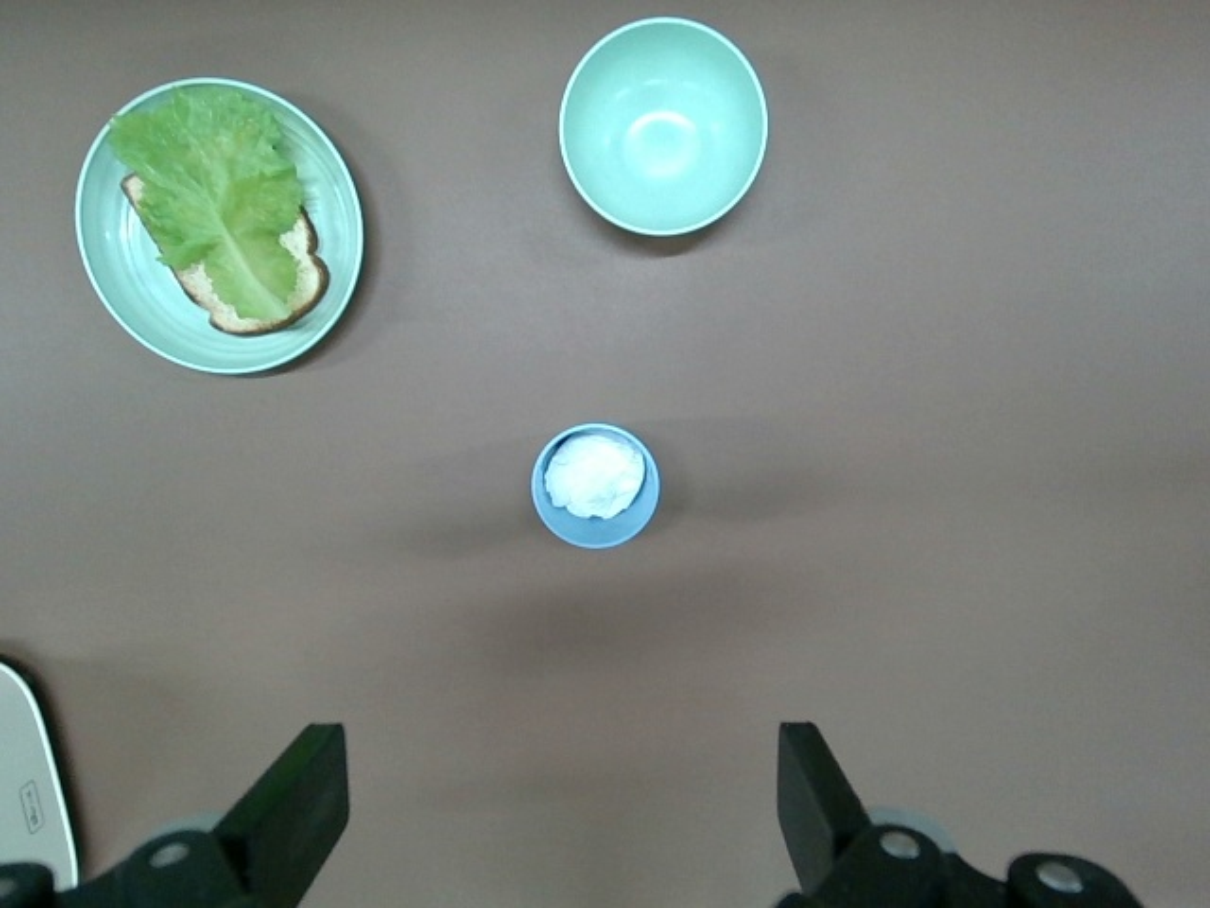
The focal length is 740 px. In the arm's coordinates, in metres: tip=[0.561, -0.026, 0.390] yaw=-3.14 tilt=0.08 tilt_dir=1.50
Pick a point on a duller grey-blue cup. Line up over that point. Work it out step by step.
Duller grey-blue cup: at (594, 485)
Going straight down, the gripper lands at: (600, 459)
Gap right in the picture ≈ -0.004 m
Gap up in the picture ≈ -0.018 m
Picture right, in the arm's axes = (cos(yaw), sin(yaw)) = (cos(-3.14), sin(-3.14)) = (-1.000, -0.002)
Picture up, in the arm's axes = (-sin(yaw), cos(yaw)) = (0.002, -1.000)
Move = gap right * picture right + gap up * picture up = -0.004 * (-1.000, -0.002) + (-0.018) * (0.002, -1.000) = (0.004, 0.018) m
New position = tip + move = (0.561, -0.026) + (0.004, 0.018) = (0.565, -0.008) m
Length of the move = sqrt(0.004^2 + 0.018^2) = 0.018 m
Lined up before moving (within 0.02 m)? 0.018 < 0.02, so yes
